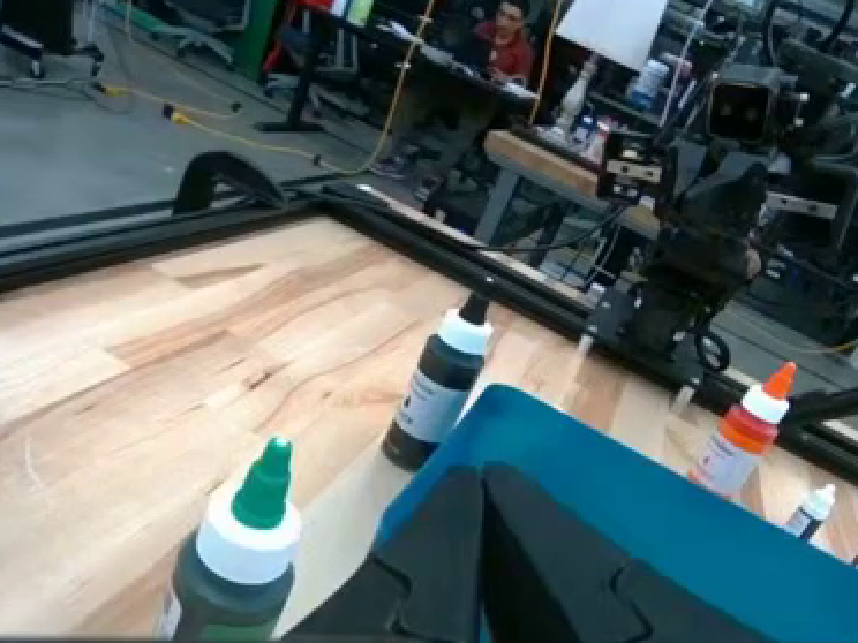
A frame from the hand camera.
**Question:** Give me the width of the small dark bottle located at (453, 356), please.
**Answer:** 3.1 centimeters

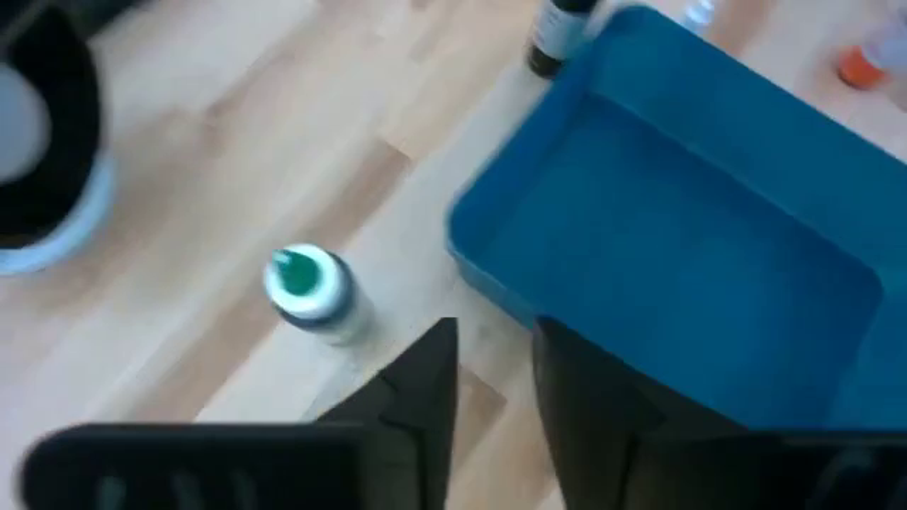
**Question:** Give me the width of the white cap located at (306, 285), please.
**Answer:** 3.1 centimeters

